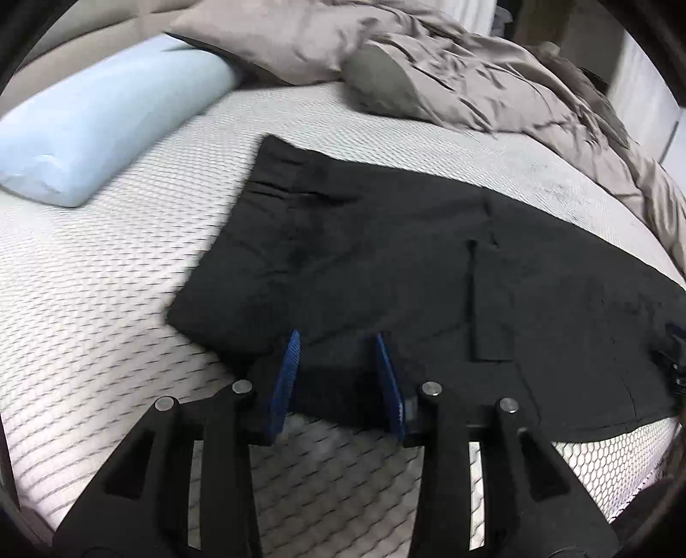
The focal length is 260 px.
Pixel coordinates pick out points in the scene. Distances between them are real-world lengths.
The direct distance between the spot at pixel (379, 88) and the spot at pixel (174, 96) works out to 0.35 meters.
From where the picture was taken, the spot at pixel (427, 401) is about 0.07 meters away.
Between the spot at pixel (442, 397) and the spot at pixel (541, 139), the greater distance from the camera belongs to the spot at pixel (541, 139).
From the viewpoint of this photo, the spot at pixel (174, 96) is 0.29 meters away.
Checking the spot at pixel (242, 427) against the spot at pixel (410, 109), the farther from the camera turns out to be the spot at pixel (410, 109).
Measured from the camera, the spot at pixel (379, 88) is 0.37 meters away.
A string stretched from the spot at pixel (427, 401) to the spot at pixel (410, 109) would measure 0.45 meters.
